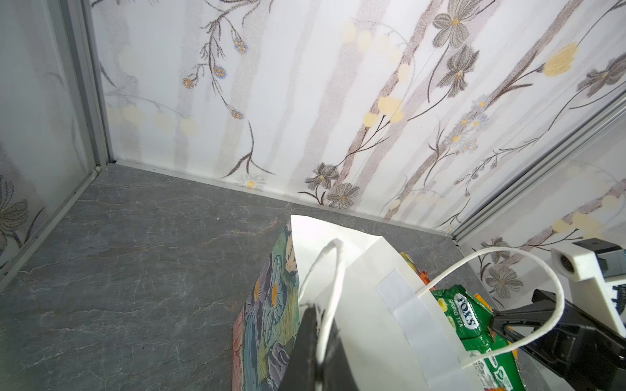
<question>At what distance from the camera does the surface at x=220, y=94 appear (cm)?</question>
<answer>44.8 cm</answer>
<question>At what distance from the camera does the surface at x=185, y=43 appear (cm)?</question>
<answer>38.4 cm</answer>
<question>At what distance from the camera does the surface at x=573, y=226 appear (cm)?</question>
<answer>65.5 cm</answer>
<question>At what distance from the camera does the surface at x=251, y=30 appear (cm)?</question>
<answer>39.0 cm</answer>
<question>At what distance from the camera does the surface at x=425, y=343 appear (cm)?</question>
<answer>22.3 cm</answer>
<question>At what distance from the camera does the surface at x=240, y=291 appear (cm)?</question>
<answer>40.0 cm</answer>
